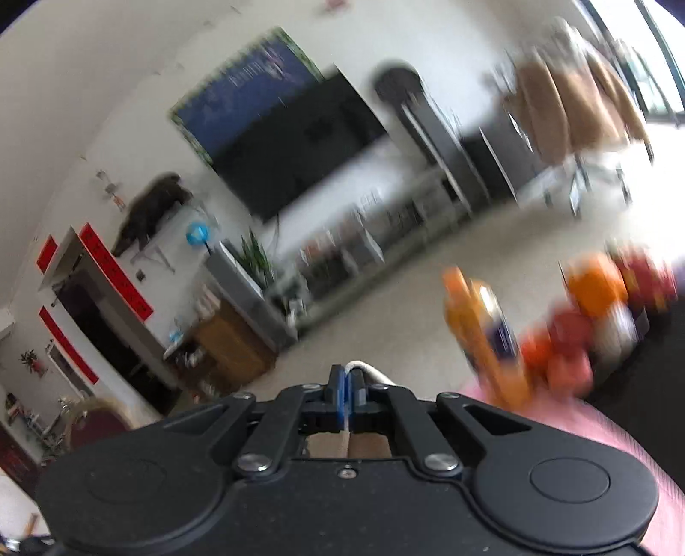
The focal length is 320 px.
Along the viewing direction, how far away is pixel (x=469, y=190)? 2.16 m
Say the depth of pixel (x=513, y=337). 0.46 m
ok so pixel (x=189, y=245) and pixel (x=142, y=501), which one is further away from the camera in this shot pixel (x=189, y=245)
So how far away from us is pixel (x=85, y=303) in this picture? 2.61 m
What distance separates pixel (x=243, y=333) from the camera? 2.31 m
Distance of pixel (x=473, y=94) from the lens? 1.99 m
